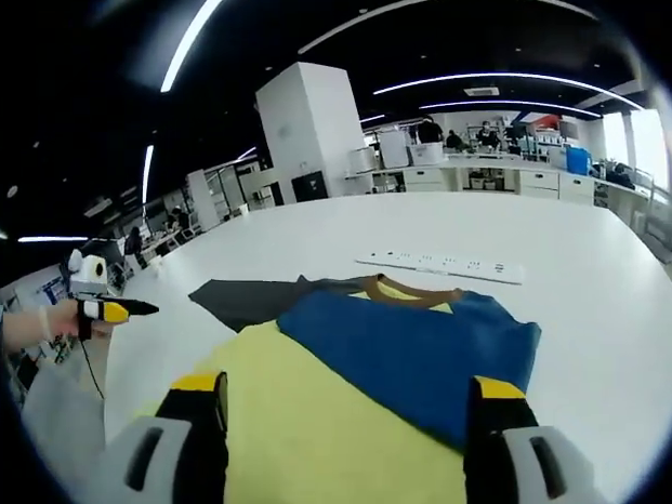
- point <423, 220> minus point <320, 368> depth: 334 millimetres
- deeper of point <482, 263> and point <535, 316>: point <482, 263>
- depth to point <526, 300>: 206 millimetres
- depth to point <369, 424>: 140 millimetres
